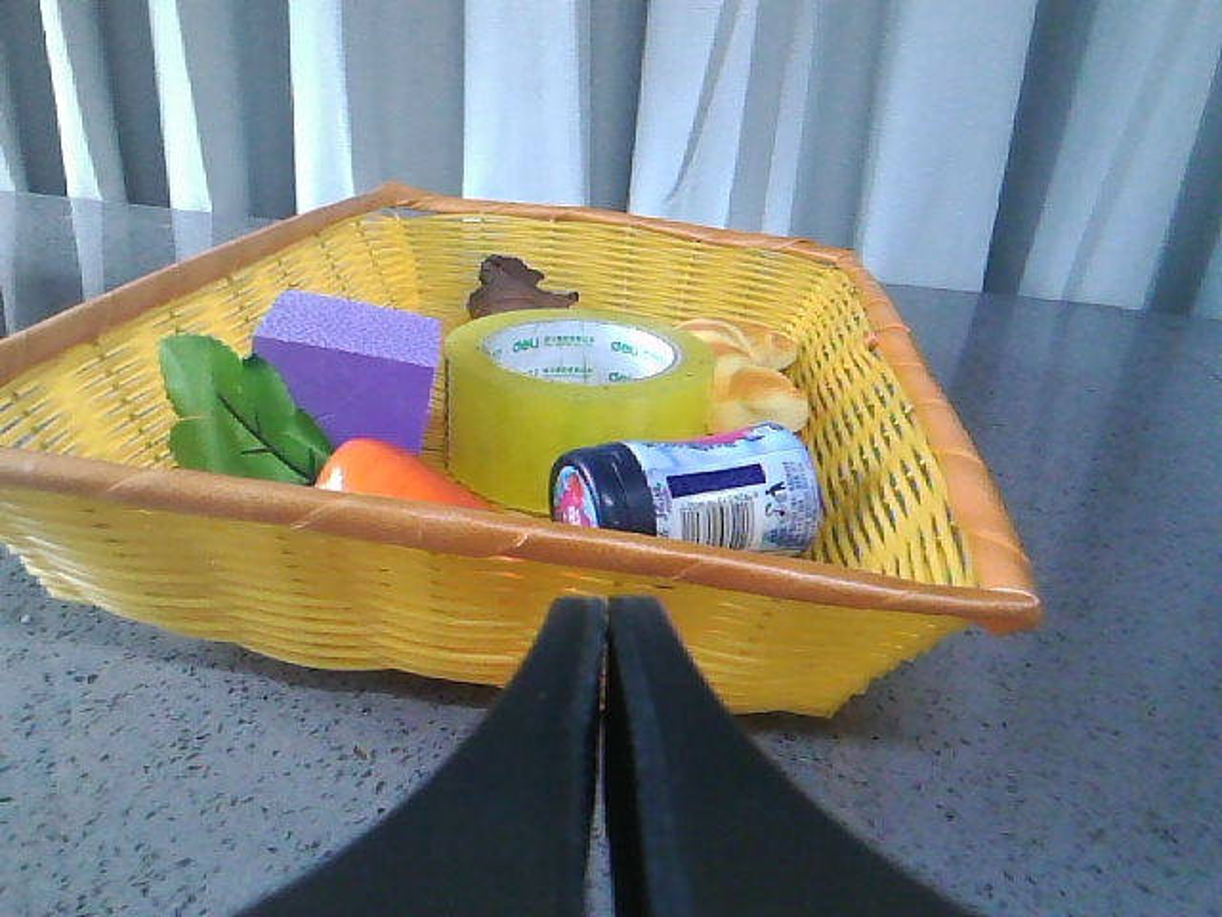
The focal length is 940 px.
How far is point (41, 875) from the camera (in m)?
0.21
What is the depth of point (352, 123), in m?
0.73
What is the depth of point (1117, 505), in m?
0.43
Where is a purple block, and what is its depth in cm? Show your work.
Position in the image: (350, 363)
Edges: (266, 359), (432, 387)
Size in pixels = √((432 - 266)² + (387 - 359)²) = 168 px
Physical size ≈ 5.5 cm
Distance = focal length · physical size / size in pixels = 940 · 5.5 / 168 = 30.8 cm
